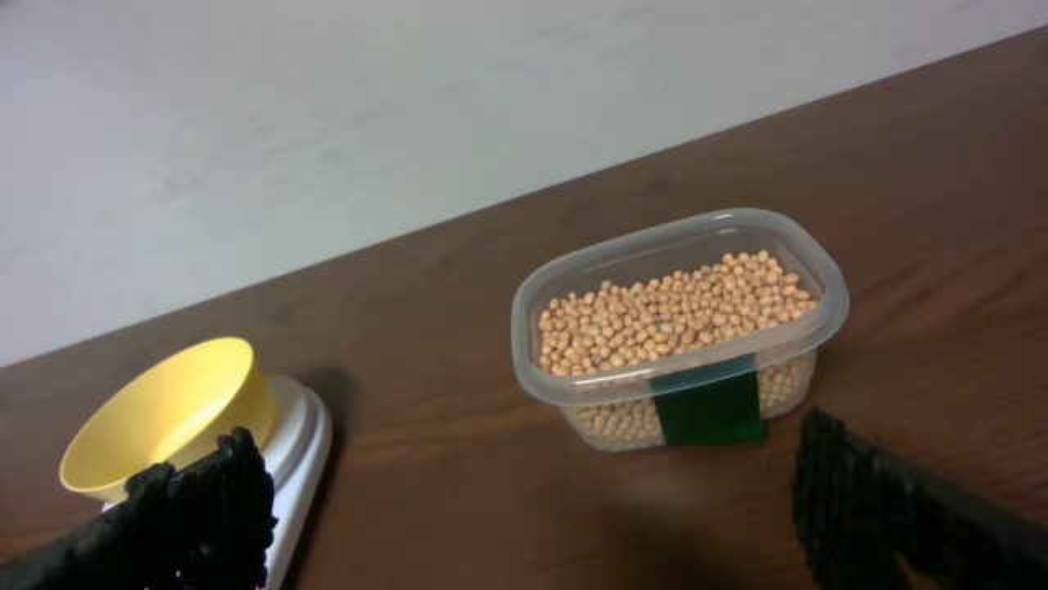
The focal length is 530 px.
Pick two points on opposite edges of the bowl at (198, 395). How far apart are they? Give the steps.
Real size ≈ 12.1 cm
Edges: (63, 459), (263, 382)
Size in the image = √((263 - 63)² + (459 - 382)²) = 214 px
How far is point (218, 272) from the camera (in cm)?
65.6
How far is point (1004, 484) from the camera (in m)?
0.214
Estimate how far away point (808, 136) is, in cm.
50.8
